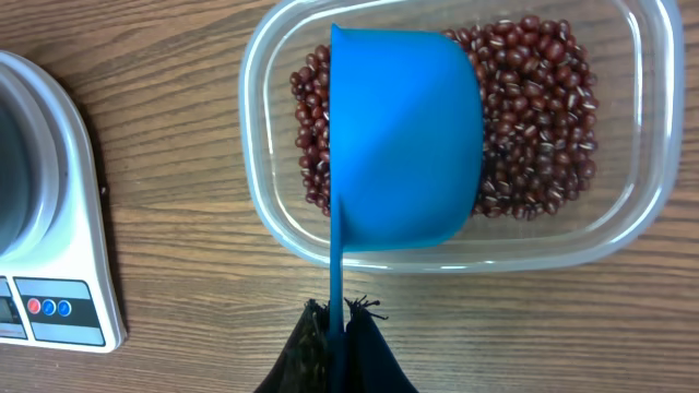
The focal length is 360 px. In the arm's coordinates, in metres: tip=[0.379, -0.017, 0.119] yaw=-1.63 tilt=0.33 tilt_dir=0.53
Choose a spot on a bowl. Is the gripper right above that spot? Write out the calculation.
Bowl: pixel (627, 31)
Going straight down, the gripper lands at: (386, 221)
Gap right in the picture ≈ 0.119 m
Gap up in the picture ≈ 0.104 m
Picture right, in the arm's axes = (cos(yaw), sin(yaw)) = (cos(-1.63), sin(-1.63)) = (-0.059, -0.998)
Picture up, in the arm's axes = (-sin(yaw), cos(yaw)) = (0.998, -0.059)
Move = gap right × picture right + gap up × picture up = 0.119 × (-0.059, -0.998) + 0.104 × (0.998, -0.059) = (0.097, -0.125) m
Target = tip + move = (0.379, -0.017) + (0.097, -0.125) = (0.476, -0.142) m
Length of the move = √(0.097² + (-0.125)²) = 0.158 m
Lined up (within 0.02 m)? 0.158 ≥ 0.02, so no
